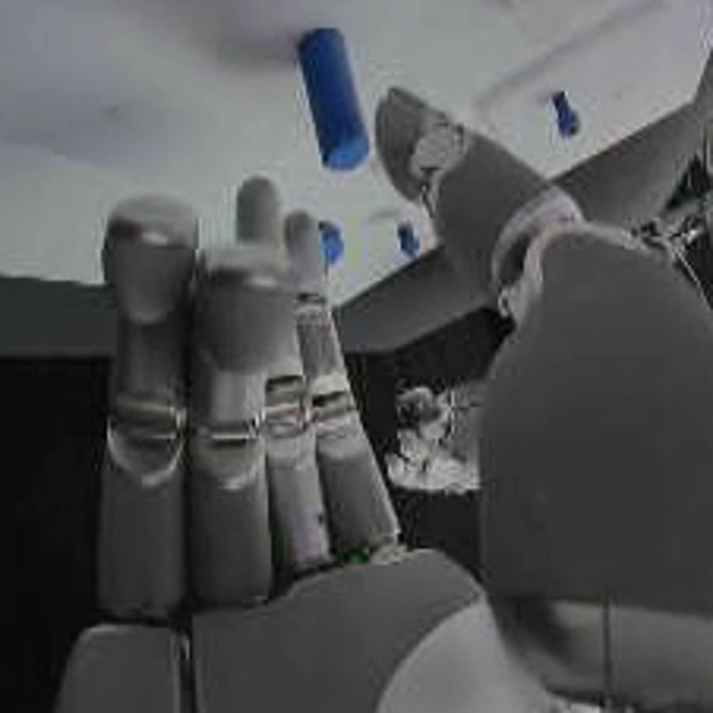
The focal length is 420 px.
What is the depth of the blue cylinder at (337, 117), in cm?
12.2
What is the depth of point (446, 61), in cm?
17.7
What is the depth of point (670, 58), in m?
0.225
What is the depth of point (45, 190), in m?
0.136
